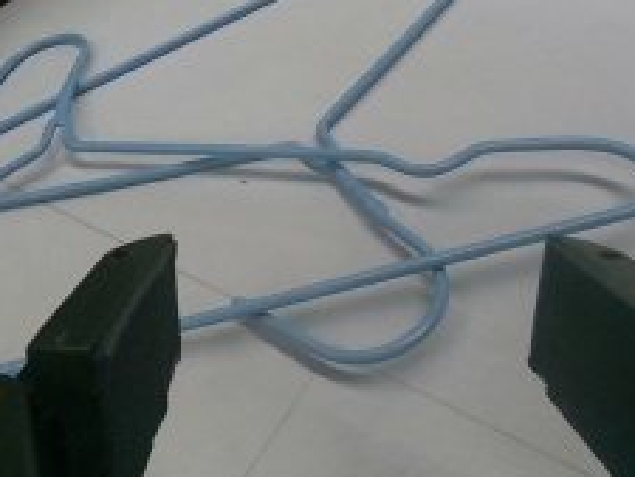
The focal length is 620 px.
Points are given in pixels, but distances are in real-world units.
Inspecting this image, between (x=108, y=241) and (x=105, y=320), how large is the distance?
0.520 feet

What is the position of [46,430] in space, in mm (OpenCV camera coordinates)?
(-30, 21, 67)

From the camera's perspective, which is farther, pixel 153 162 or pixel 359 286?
pixel 153 162

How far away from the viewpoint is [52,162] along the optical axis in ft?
0.844

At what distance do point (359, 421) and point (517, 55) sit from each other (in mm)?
159

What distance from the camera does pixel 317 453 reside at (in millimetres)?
162

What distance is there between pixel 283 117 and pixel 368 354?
113 millimetres

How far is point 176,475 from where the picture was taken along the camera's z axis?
165 millimetres

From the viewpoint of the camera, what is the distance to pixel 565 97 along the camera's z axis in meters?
0.225

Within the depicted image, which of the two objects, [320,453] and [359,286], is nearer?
[320,453]

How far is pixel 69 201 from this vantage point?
24.0 centimetres

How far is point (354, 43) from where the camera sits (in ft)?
0.877

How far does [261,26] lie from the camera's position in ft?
0.946

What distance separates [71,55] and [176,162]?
4.33 inches

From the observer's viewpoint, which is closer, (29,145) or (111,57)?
(29,145)

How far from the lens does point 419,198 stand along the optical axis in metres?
0.209

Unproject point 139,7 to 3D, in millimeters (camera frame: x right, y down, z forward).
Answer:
(-94, -122, 321)

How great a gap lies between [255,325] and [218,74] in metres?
0.132

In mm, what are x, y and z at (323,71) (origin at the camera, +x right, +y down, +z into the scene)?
(2, -70, 259)

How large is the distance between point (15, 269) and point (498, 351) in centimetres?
17.1

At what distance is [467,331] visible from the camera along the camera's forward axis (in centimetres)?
17.5

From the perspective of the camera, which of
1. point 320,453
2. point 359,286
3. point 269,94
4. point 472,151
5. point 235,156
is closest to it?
point 320,453

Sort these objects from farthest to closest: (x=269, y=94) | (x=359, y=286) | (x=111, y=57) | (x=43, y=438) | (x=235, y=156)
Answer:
(x=111, y=57)
(x=269, y=94)
(x=235, y=156)
(x=359, y=286)
(x=43, y=438)
